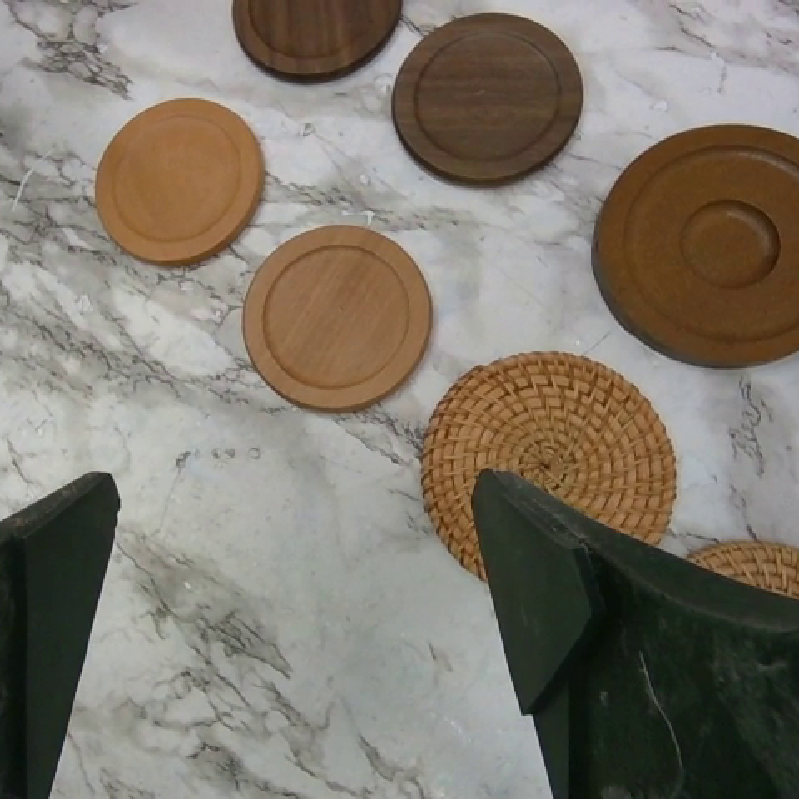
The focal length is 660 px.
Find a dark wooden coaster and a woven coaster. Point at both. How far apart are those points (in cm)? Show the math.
Dark wooden coaster: pixel (490, 92), depth: about 31.4 cm
Woven coaster: pixel (556, 420), depth: about 28.7 cm
Gap in the image plane: about 15.9 cm
Depth gap = 31.4 - 28.7 = 2.7 cm
Total distance = sqrt(gap in the image plane^2 + depth gap^2) = sqrt(15.9^2 + 2.7^2) = 16.1 cm
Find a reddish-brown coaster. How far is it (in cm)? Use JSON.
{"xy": [723, 258], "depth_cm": 28.5}
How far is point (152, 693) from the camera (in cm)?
30.2
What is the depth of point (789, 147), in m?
0.282
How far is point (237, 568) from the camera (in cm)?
30.5
